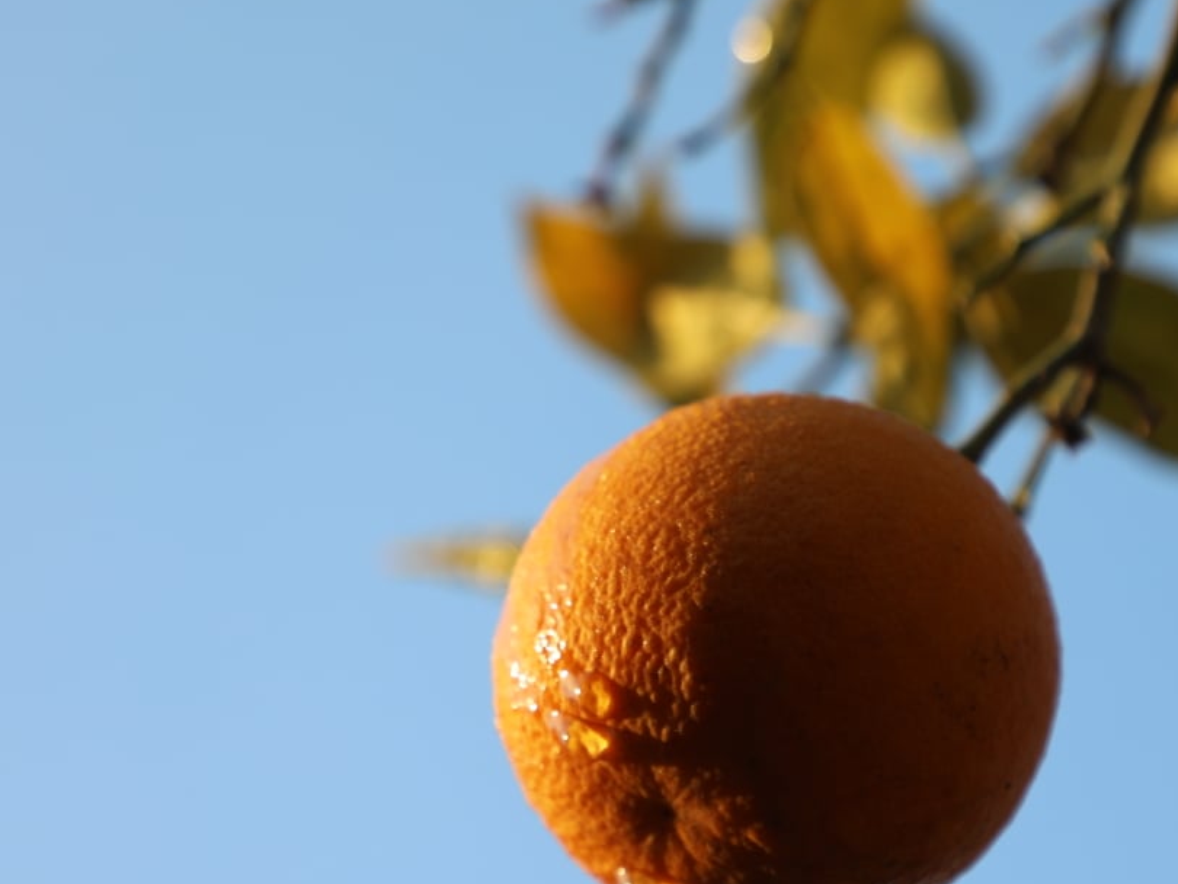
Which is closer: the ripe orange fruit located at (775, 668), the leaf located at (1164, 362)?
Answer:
ripe orange fruit
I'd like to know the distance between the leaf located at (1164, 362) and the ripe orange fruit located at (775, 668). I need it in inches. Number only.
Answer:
5
